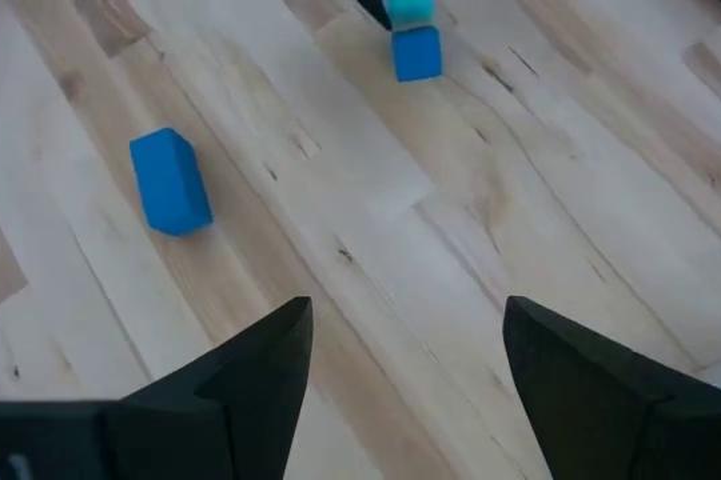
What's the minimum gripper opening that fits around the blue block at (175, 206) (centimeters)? It measures about 3.7 cm.
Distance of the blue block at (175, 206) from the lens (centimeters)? Roughly 26.5 cm.
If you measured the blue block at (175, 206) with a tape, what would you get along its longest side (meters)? I'd say 0.066 m.
